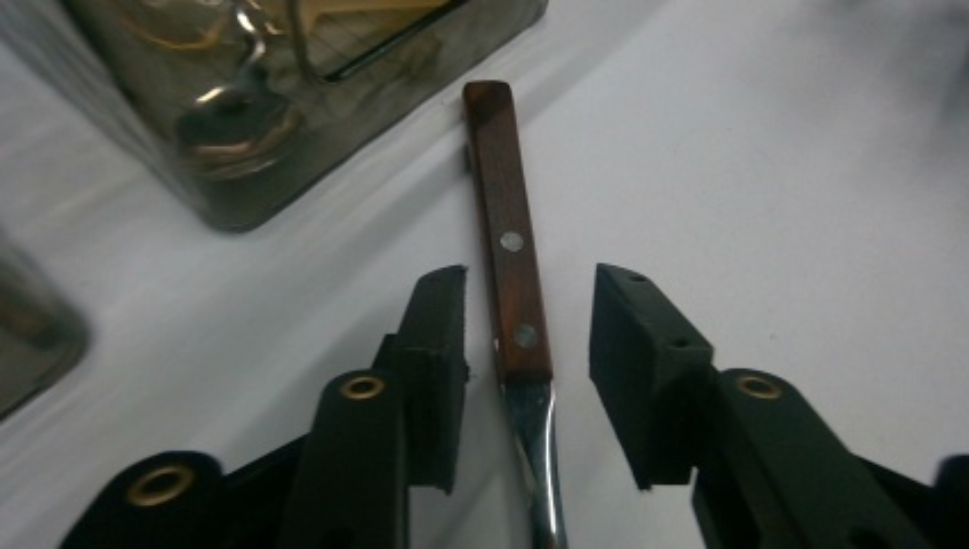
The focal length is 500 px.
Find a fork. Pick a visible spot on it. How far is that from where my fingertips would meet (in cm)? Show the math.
Where the fingertips would meet: pixel (526, 307), depth ~ 11.4 cm
Fork: pixel (513, 275), depth ~ 12.9 cm
Forward = object depth - fingertip depth = 12.9 - 11.4 = 1.5 cm
Right of the fingertips ~ -0.2 cm
Down from the fingertips ~ -0.7 cm
Total distance = sqrt(forward**2 + right**2 + down**2) = sqrt(1.5**2 + (-0.2)**2 + (-0.7)**2) = 1.7 cm
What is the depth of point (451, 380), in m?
0.08
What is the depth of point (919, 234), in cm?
16.8
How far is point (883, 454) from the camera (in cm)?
13.1
